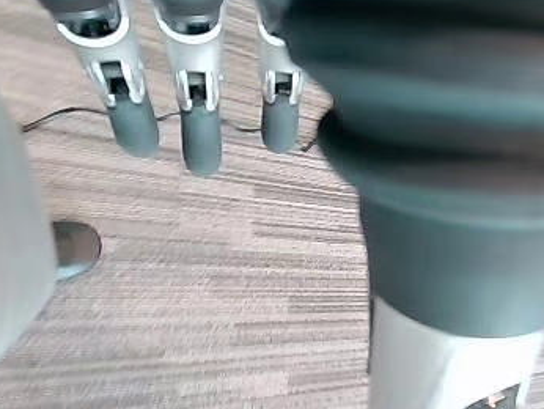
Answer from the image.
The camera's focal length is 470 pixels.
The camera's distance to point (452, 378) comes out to 0.07 m.
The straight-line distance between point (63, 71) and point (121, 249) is 0.22 m.
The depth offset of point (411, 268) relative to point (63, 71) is -0.54 m.
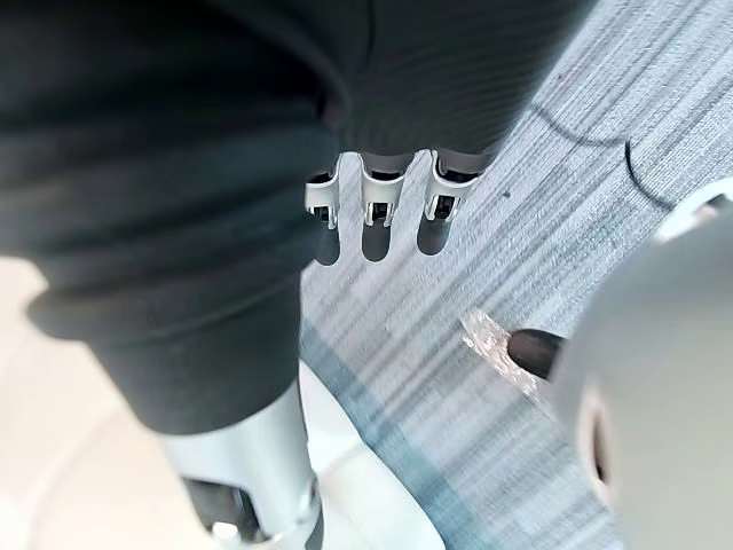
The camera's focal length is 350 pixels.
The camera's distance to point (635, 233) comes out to 0.47 m.
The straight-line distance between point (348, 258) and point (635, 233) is 0.44 m.
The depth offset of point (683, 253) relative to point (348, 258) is -0.49 m.
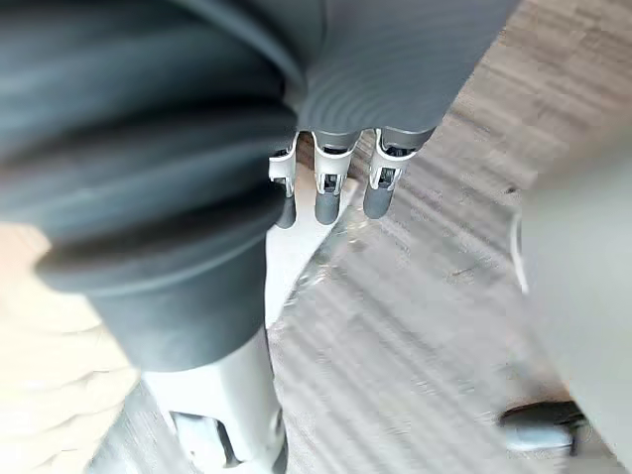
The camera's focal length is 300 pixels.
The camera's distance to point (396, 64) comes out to 0.08 m.
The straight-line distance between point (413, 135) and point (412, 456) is 0.67 m.
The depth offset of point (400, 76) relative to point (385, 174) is -0.06 m.
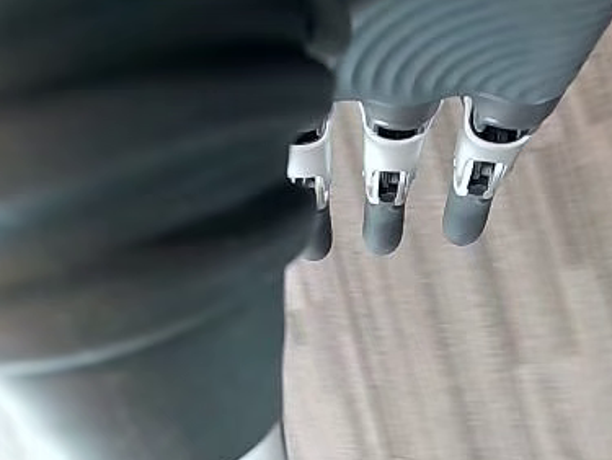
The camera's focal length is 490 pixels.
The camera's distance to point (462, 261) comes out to 0.64 m.
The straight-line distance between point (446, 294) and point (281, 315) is 0.62 m.
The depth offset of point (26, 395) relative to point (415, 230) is -0.63 m.
